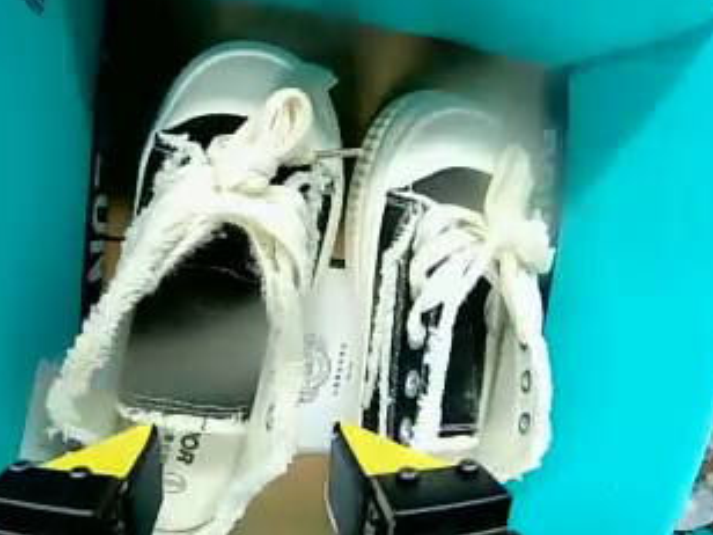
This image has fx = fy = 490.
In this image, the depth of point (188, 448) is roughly 23 centimetres.
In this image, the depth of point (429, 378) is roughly 18 centimetres.
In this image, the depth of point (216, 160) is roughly 17 centimetres.
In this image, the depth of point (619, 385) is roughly 22 centimetres.
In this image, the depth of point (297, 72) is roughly 20 centimetres.
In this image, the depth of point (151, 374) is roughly 17 centimetres.
